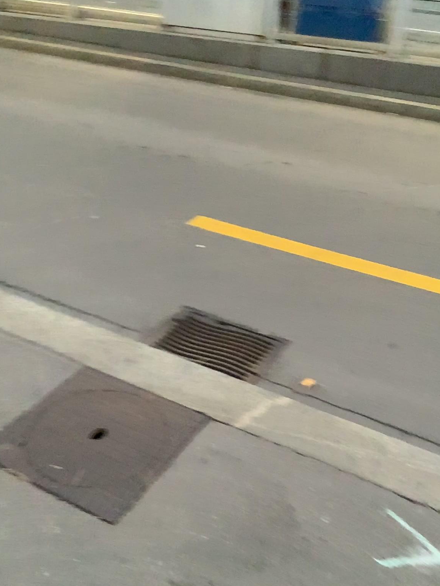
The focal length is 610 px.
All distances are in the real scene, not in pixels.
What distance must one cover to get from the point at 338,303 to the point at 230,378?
0.86 meters

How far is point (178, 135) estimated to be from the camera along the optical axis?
16.2ft

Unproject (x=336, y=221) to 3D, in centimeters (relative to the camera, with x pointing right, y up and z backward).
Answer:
(71, 44, -373)

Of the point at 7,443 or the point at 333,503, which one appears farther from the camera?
the point at 7,443

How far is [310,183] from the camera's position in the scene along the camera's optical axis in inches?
167

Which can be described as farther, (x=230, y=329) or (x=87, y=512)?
(x=230, y=329)

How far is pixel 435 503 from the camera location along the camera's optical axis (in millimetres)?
1745

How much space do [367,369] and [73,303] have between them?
52.6 inches

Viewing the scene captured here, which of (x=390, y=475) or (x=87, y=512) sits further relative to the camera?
(x=390, y=475)

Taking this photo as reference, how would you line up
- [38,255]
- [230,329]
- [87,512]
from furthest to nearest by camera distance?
1. [38,255]
2. [230,329]
3. [87,512]

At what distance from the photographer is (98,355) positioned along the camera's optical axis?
2303 millimetres

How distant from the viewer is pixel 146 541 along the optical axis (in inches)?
61.4

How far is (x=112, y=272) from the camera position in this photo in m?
3.06

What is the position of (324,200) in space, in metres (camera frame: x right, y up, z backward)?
(0.69, 0.60, -3.99)

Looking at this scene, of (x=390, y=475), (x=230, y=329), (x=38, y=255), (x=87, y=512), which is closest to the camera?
(x=87, y=512)

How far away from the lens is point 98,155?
4.55m

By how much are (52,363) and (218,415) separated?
654mm

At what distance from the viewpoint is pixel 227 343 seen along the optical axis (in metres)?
2.59

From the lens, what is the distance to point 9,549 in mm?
1512

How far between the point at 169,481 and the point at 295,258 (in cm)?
176

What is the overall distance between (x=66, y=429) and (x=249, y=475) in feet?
2.00

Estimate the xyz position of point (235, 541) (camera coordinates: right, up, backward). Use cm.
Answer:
(4, -65, -158)

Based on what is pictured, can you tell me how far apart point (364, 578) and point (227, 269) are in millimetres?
1866
